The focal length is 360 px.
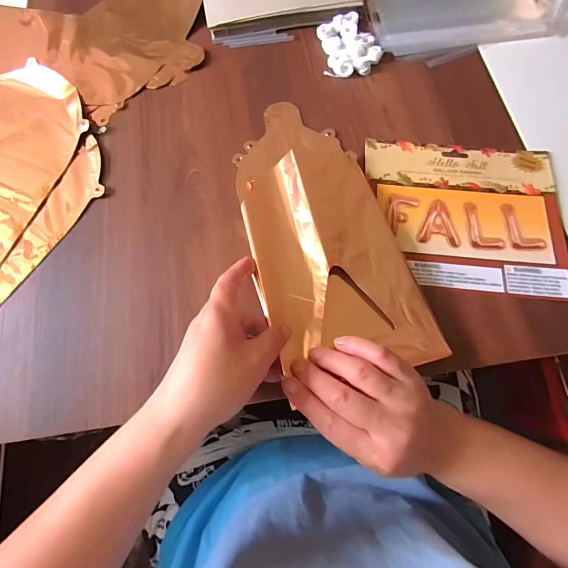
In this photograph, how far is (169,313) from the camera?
0.333 metres

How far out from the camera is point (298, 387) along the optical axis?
0.286m

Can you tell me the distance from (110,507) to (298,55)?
1.548ft

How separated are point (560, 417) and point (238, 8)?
2.514ft

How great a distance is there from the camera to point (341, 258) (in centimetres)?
33.4

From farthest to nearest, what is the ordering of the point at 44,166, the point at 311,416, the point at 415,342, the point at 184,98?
the point at 184,98 > the point at 44,166 > the point at 415,342 > the point at 311,416

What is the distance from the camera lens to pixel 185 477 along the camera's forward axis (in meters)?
0.474

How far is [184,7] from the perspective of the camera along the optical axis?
41.9cm

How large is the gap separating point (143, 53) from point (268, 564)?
21.02 inches

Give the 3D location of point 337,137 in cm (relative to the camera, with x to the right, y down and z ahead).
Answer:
(5.9, -16.4, 38.6)

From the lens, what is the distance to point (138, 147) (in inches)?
14.86

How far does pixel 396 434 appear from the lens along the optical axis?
0.838 feet

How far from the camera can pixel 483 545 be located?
376 mm

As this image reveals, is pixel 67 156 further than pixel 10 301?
Yes

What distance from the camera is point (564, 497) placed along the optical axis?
0.294m

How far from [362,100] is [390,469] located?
0.366 m

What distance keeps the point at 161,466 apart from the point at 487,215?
0.365m

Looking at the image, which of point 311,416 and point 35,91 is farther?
point 35,91

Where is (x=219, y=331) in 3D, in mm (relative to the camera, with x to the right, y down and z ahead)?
(-46, 32, 255)

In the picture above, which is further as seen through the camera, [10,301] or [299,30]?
[299,30]

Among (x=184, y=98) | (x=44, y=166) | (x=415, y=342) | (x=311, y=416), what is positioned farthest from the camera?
(x=184, y=98)

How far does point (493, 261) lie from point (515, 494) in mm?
193

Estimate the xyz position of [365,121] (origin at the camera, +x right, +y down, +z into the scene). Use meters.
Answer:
(0.092, -0.185, 0.394)
